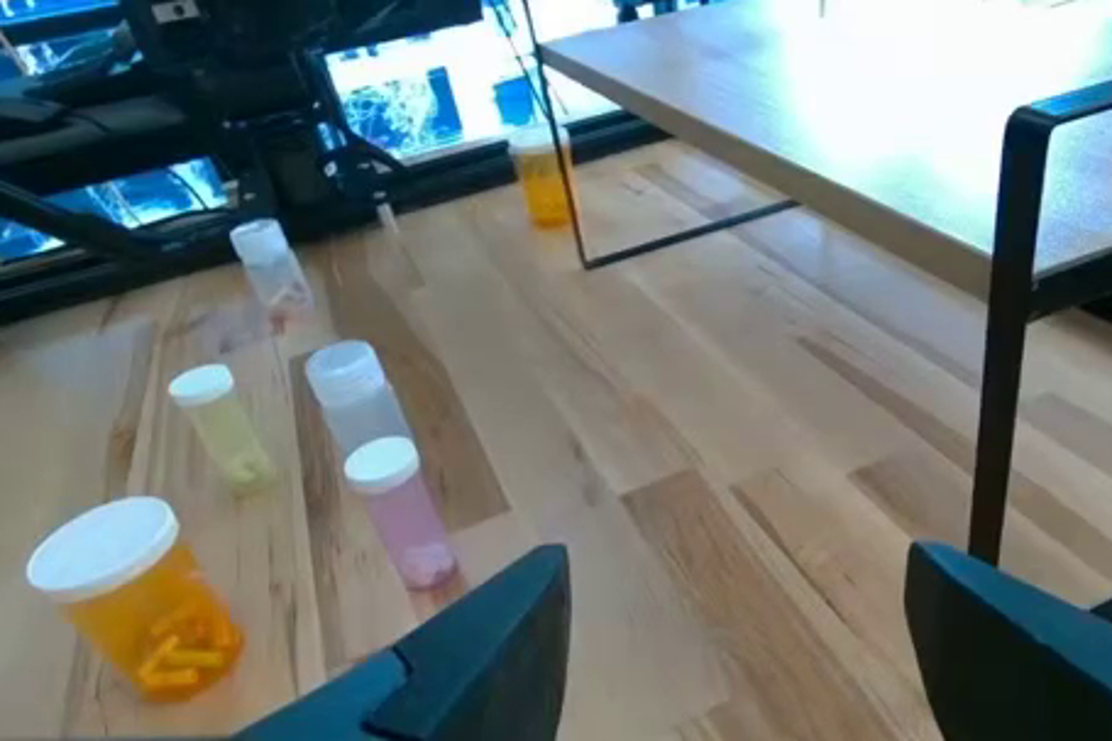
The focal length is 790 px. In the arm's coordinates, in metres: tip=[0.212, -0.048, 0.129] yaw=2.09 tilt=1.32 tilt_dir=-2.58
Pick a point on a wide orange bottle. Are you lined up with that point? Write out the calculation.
Wide orange bottle: at (135, 597)
Spot straight below the gripper: below the picture
Error right in the picture ≈ -0.207 m
Error up in the picture ≈ 0.107 m
Picture right, in the arm's axes = (cos(yaw), sin(yaw)) = (cos(2.09), sin(2.09)) = (-0.496, 0.868)
Picture up, in the arm's axes = (-sin(yaw), cos(yaw)) = (-0.868, -0.496)
Move = error right · picture right + error up · picture up = -0.207 · (-0.496, 0.868) + 0.107 · (-0.868, -0.496) = (0.010, -0.233) m
New position = tip + move = (0.212, -0.048) + (0.010, -0.233) = (0.222, -0.281) m
Length of the move = √(0.010² + (-0.233)²) = 0.233 m
Lined up (within 0.02 m)? 0.233 ≥ 0.02, so no
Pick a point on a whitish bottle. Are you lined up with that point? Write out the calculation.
Whitish bottle: at (348, 387)
Spot straight below the gripper: below the picture
Error right in the picture ≈ -0.173 m
Error up in the picture ≈ 0.228 m
Picture right, in the arm's axes = (cos(yaw), sin(yaw)) = (cos(2.09), sin(2.09)) = (-0.496, 0.868)
Picture up, in the arm's axes = (-sin(yaw), cos(yaw)) = (-0.868, -0.496)
Move = error right · picture right + error up · picture up = -0.173 · (-0.496, 0.868) + 0.228 · (-0.868, -0.496) = (-0.112, -0.263) m
New position = tip + move = (0.212, -0.048) + (-0.112, -0.263) = (0.100, -0.311) m
Length of the move = √((-0.112)² + (-0.263)²) = 0.286 m
Lined up (within 0.02 m)? 0.286 ≥ 0.02, so no
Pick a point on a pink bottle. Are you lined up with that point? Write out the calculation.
Pink bottle: at (399, 509)
Spot straight below the gripper: below the picture
Error right in the picture ≈ -0.129 m
Error up in the picture ≈ 0.150 m
Picture right, in the arm's axes = (cos(yaw), sin(yaw)) = (cos(2.09), sin(2.09)) = (-0.496, 0.868)
Picture up, in the arm's axes = (-sin(yaw), cos(yaw)) = (-0.868, -0.496)
Move = error right · picture right + error up · picture up = -0.129 · (-0.496, 0.868) + 0.150 · (-0.868, -0.496) = (-0.066, -0.186) m
New position = tip + move = (0.212, -0.048) + (-0.066, -0.186) = (0.146, -0.234) m
Length of the move = √((-0.066)² + (-0.186)²) = 0.197 m
Lined up (within 0.02 m)? 0.197 ≥ 0.02, so no
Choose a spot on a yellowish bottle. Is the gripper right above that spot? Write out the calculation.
Yellowish bottle: at (221, 426)
Spot straight below the gripper: below the picture
Error right in the picture ≈ -0.243 m
Error up in the picture ≈ 0.230 m
Picture right, in the arm's axes = (cos(yaw), sin(yaw)) = (cos(2.09), sin(2.09)) = (-0.496, 0.868)
Picture up, in the arm's axes = (-sin(yaw), cos(yaw)) = (-0.868, -0.496)
Move = error right · picture right + error up · picture up = -0.243 · (-0.496, 0.868) + 0.230 · (-0.868, -0.496) = (-0.079, -0.325) m
New position = tip + move = (0.212, -0.048) + (-0.079, -0.325) = (0.133, -0.373) m
Length of the move = √((-0.079)² + (-0.325)²) = 0.334 m
Lined up (within 0.02 m)? 0.334 ≥ 0.02, so no
